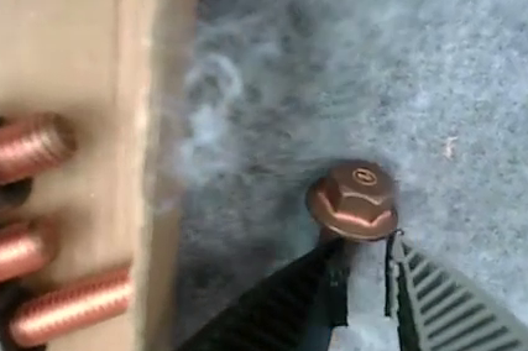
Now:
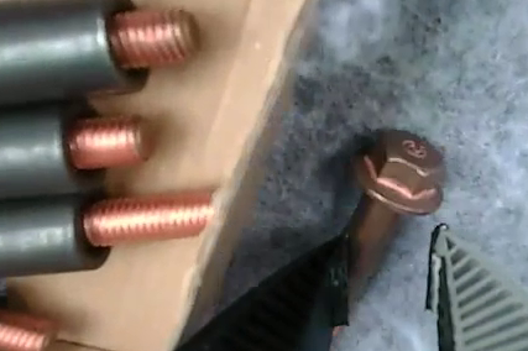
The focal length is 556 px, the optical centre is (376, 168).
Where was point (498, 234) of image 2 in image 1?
[411, 214]
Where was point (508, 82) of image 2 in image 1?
[375, 77]
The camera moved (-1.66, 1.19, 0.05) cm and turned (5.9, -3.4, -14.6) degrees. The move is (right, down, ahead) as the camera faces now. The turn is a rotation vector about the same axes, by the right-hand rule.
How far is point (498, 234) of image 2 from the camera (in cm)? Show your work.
In image 1: (411, 214)
Lens distortion: small
Corrected for the turn = (411, 214) rotated by (-5.9, 3.4, 14.6) degrees = (424, 284)
Disparity in x = 424 - 498 = -74 px
Pixels from centre = 424 - 376 = 48 px
Depth = (focal length * move right - pixels from centre * move ahead) / disparity = (556 * (-1.66) - 48 * 0.05) / (-74) = (-922.96 - 2.4) / (-74) = -925.36 / (-74) = 12.5 cm
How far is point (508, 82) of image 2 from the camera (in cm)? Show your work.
In image 1: (375, 77)
Lens distortion: small
Corrected for the turn = (375, 77) rotated by (-5.9, 3.4, 14.6) degrees = (423, 141)
Disparity in x = 423 - 508 = -85 px
Pixels from centre = 423 - 376 = 47 px
Depth = (focal length * move right - pixels from centre * move ahead) / disparity = (556 * (-1.66) - 47 * 0.05) / (-85) = (-922.96 - 2.35) / (-85) = -925.31 / (-85) = 10.9 cm
